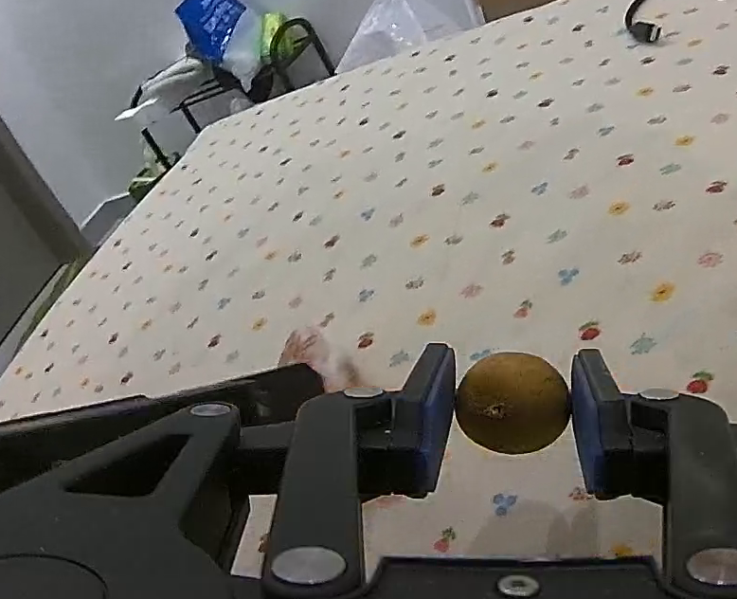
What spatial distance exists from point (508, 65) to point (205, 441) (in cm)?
34.6

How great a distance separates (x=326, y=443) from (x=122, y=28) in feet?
7.558

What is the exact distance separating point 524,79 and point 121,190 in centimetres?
251.8

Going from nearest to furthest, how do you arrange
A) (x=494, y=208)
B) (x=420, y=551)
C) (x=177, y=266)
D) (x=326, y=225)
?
(x=420, y=551) → (x=494, y=208) → (x=326, y=225) → (x=177, y=266)

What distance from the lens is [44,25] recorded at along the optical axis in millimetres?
2190

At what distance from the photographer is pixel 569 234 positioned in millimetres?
249

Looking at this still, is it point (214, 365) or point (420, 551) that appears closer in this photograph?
point (420, 551)

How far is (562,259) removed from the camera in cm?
24.2

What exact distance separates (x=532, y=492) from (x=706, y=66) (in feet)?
0.705

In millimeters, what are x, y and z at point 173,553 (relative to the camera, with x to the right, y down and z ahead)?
(-19, 24, 63)

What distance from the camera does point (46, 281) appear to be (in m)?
2.670

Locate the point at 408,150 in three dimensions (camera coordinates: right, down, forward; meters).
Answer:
(0.020, -0.077, 0.361)

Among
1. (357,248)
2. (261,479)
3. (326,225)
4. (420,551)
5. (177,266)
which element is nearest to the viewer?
(261,479)

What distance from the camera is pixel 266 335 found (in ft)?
0.991

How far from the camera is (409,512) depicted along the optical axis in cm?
20.0

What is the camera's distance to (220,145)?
525mm

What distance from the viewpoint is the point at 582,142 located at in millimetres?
287

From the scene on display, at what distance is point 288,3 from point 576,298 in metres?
1.787

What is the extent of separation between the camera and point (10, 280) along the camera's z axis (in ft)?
8.319

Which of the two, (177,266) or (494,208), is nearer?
(494,208)

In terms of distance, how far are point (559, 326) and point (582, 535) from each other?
0.076m

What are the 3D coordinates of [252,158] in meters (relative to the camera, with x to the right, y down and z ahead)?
(-0.080, -0.092, 0.467)
